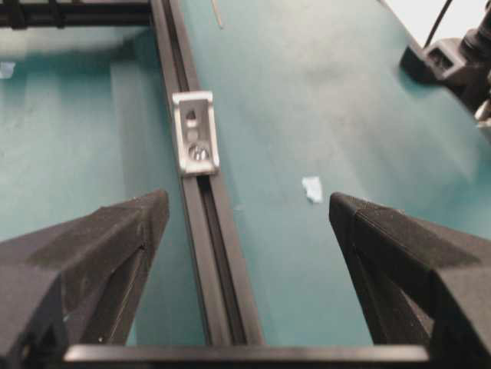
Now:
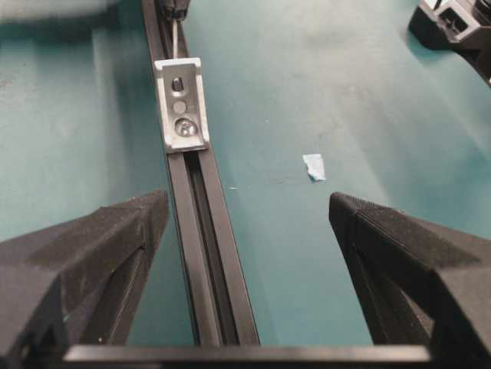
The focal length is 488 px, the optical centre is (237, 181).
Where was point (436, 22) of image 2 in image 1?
[424, 61]
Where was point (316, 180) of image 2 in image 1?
[314, 202]
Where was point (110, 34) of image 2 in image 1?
[126, 67]
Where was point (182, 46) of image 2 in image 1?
[195, 81]
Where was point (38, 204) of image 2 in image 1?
[63, 221]
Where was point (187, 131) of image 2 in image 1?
[199, 157]
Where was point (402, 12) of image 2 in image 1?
[394, 50]
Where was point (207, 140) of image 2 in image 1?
[217, 165]
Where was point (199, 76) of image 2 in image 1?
[211, 110]
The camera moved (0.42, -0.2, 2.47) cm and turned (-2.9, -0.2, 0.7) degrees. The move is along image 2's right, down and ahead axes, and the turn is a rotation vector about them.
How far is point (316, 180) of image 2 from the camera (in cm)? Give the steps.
Same point in image 1: (314, 202)
Lens distortion: small
Corrected for the turn = (314, 202) rotated by (2.9, 0.2, -0.7) degrees = (316, 176)
Parallax in y = 176 - 180 = -4 px, too small to triangulate
Estimated depth ≈ 25.2 cm
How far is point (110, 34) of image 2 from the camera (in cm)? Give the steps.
Same point in image 1: (126, 67)
Lens distortion: small
Corrected for the turn = (126, 67) rotated by (2.9, 0.2, -0.7) degrees = (125, 42)
Parallax in x = 125 - 110 = 15 px
Pixels from centre = 125 - 237 = -112 px
Depth = (focal length · move right - pixels from centre · move ahead) / parallax = (488 · 0.42 - (-112) · 2.47) / 15 = (204.96 - (-276.64)) / 15 = 481.6 / 15 = 32.1 cm
